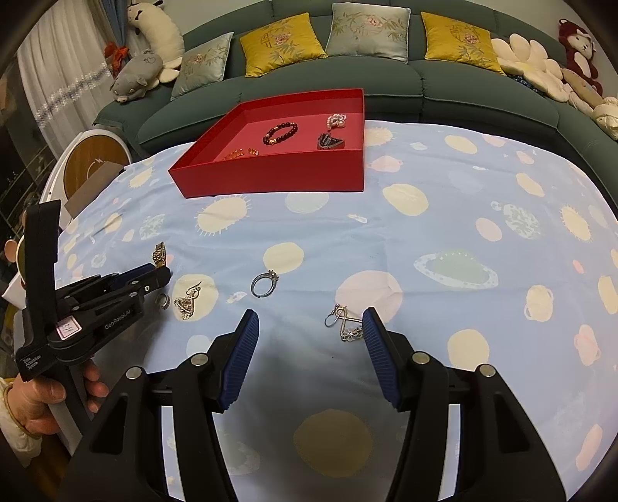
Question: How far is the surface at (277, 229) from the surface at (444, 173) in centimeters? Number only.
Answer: 20.0

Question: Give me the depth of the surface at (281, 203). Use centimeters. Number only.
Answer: 24.5

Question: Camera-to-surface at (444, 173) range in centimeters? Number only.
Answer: 23.4

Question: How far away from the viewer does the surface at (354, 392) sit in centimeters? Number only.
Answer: 12.6

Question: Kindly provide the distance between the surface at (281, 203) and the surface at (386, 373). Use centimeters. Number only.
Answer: 20.2

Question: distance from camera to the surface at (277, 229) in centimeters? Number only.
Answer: 22.1

